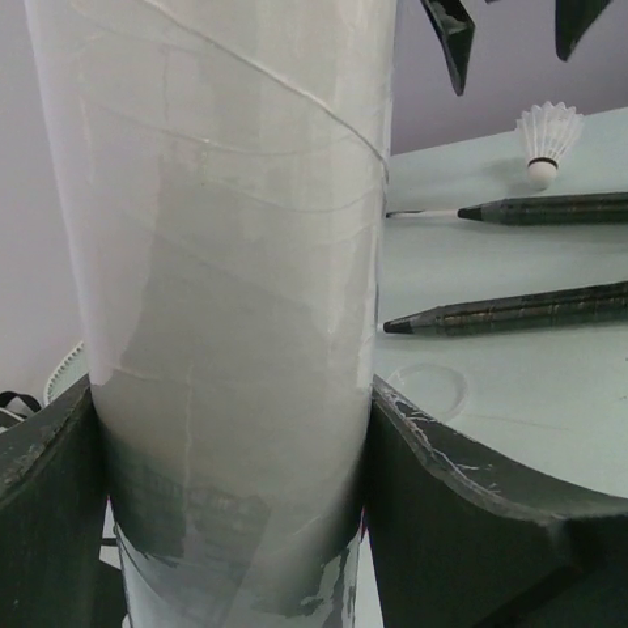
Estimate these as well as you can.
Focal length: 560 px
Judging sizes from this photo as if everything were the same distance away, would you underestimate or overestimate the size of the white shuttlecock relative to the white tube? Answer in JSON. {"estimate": "underestimate"}
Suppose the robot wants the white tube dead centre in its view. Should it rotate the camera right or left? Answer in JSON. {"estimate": "left"}
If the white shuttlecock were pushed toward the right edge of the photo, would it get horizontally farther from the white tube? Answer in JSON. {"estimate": "yes"}
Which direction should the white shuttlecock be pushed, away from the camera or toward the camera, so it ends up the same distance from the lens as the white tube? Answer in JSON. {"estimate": "toward the camera"}
